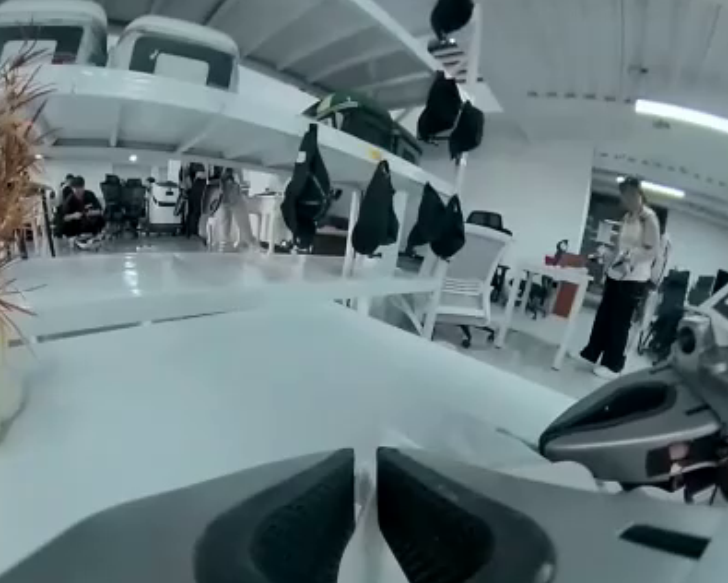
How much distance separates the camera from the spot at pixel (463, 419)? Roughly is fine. 0.22 meters
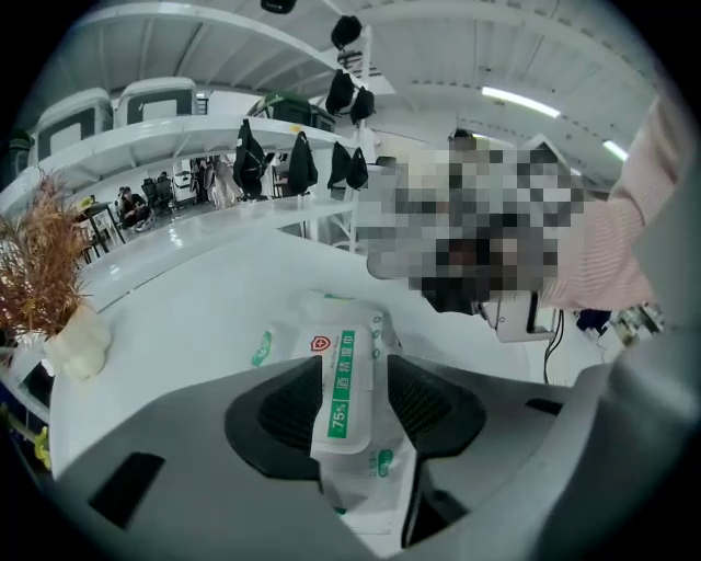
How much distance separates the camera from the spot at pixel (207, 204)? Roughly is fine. 3.31 meters
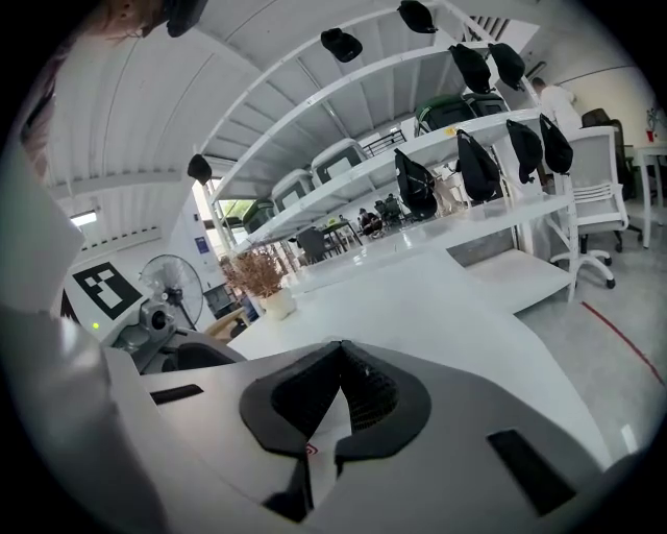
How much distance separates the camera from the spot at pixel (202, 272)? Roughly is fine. 3.14 meters
